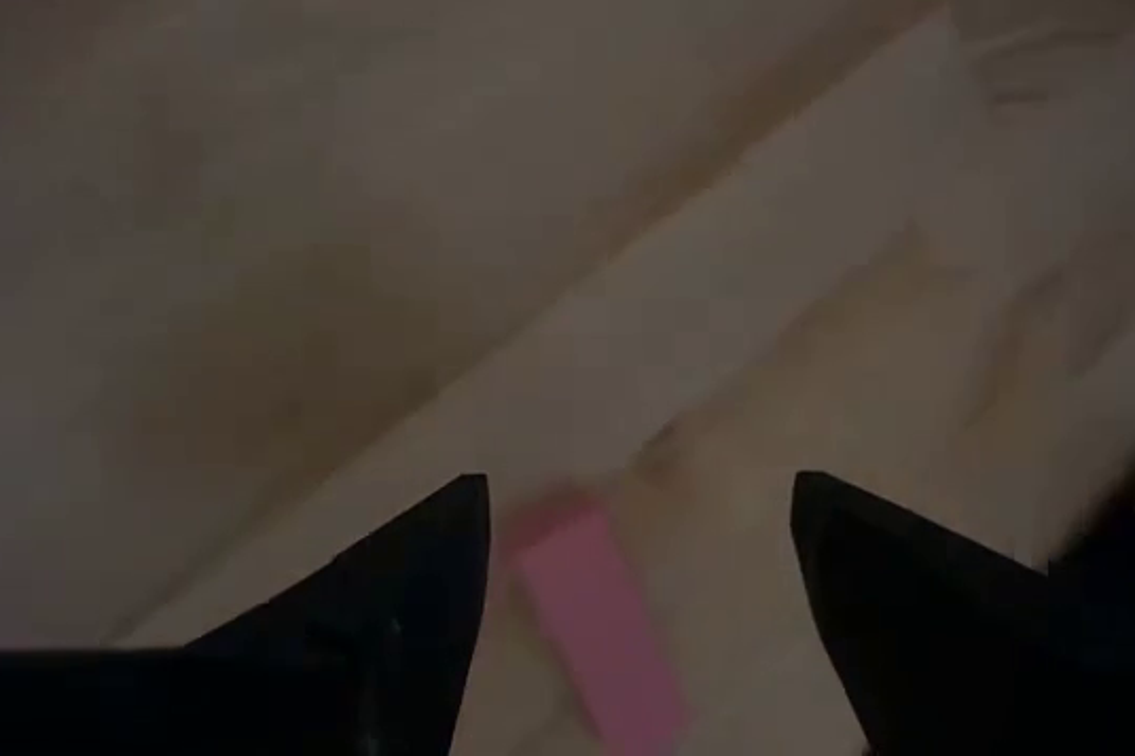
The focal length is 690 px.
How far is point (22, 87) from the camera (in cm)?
12.8
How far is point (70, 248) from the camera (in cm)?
13.6
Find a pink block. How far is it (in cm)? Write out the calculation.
Pixel: (596, 630)
Edge pixels: (554, 649), (647, 608)
Apparent span = √((647 − 554)² + (649 − 608)²) = 102 px
Physical span ≈ 3.0 cm
Distance = focal length × physical span ÷ apparent span = 690 × 3.0 ÷ 102 = 20.3 cm
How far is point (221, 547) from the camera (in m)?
0.158
